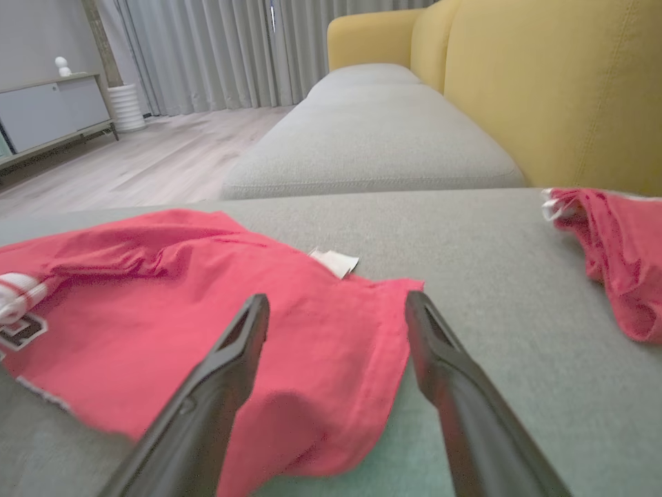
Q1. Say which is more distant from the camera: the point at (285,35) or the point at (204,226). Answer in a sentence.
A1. The point at (285,35), it's more distant.

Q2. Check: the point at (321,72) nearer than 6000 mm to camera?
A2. yes

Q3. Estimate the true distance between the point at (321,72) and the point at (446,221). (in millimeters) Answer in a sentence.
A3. That's roughly 3446 mm.

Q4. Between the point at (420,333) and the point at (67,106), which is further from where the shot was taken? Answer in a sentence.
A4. That's the point at (67,106).

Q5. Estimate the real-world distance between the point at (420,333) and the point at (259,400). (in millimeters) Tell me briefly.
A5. Best guess: 72 mm.

